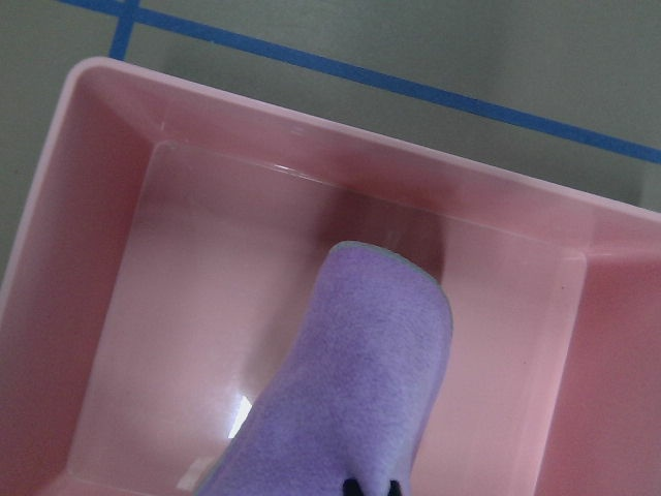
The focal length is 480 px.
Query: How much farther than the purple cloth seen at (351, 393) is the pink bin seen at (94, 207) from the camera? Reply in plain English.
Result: It's 53 millimetres deeper.
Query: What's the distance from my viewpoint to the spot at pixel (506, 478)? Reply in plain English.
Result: About 318 millimetres.
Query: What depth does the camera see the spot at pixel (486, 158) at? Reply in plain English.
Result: The spot at pixel (486, 158) sits about 326 millimetres away.
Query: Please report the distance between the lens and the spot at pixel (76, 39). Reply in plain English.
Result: Roughly 308 millimetres.
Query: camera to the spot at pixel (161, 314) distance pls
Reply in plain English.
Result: The depth is 305 millimetres.
